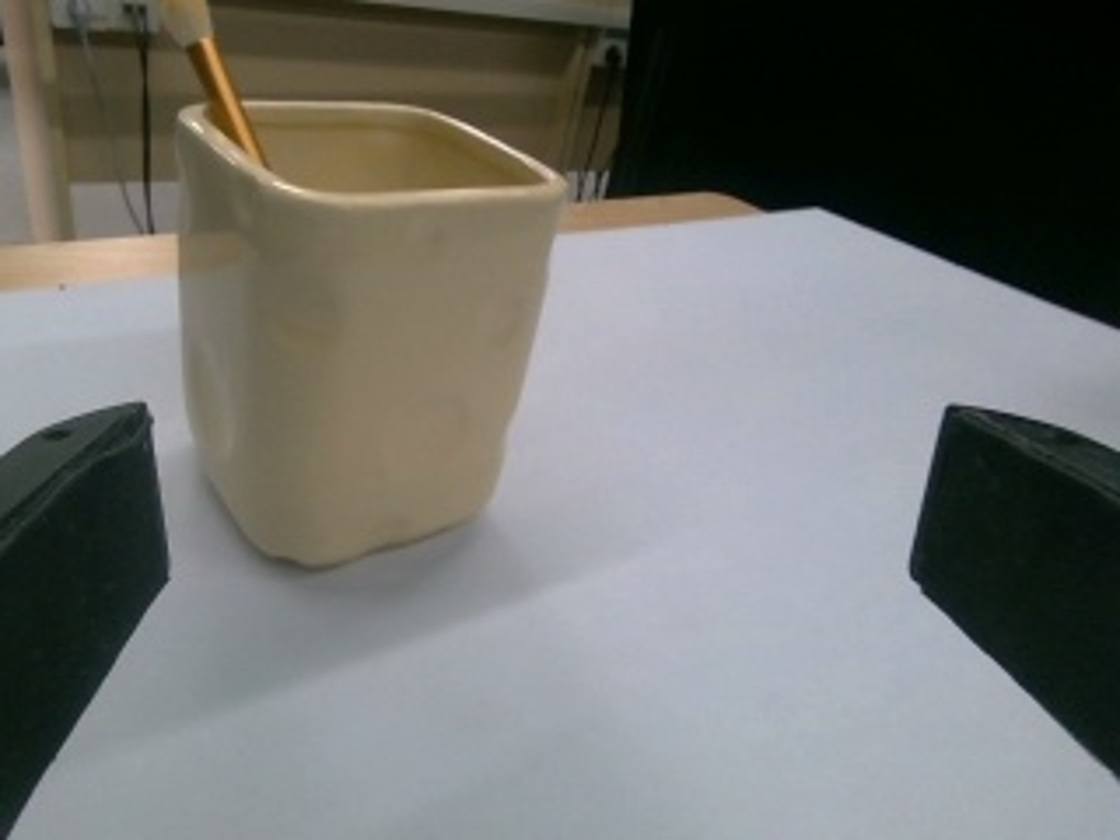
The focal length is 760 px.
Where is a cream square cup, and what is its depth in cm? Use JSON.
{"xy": [369, 250], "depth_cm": 16.2}
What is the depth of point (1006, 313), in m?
0.495
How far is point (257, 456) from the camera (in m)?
0.197
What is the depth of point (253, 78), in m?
1.474
